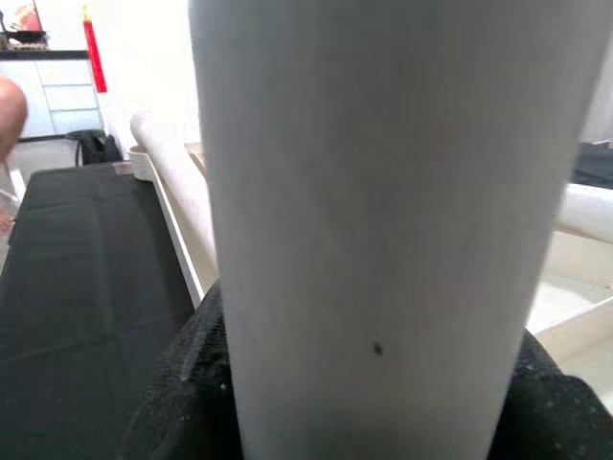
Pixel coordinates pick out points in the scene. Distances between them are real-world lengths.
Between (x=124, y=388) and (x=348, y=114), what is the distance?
0.951 ft

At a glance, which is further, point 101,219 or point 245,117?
point 101,219

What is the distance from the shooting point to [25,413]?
0.255 m

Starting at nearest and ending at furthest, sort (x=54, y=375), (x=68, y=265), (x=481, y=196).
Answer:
(x=481, y=196) < (x=54, y=375) < (x=68, y=265)

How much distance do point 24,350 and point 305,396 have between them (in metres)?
0.336

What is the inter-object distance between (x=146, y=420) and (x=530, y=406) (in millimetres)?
60

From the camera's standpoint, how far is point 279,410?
5.9 centimetres

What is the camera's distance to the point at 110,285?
1.234 ft

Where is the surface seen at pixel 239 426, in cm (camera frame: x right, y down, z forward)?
(-1.1, 3.2, 6.3)

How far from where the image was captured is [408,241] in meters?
0.053

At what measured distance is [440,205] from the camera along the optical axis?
0.166ft

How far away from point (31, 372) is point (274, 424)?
1.017 feet

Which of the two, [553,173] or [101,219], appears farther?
[101,219]

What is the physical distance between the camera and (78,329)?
12.68 inches

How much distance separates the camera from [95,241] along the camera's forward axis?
45.2 cm

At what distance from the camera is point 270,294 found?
60 millimetres

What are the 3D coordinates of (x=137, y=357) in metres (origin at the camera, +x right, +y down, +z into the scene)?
(-0.130, 0.100, 0.295)

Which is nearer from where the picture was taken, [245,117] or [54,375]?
[245,117]

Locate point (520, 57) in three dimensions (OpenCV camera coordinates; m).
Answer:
(0.025, -0.020, 0.046)

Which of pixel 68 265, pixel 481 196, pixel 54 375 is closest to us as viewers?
pixel 481 196

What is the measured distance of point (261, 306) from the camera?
2.41 inches

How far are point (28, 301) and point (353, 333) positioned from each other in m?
0.403
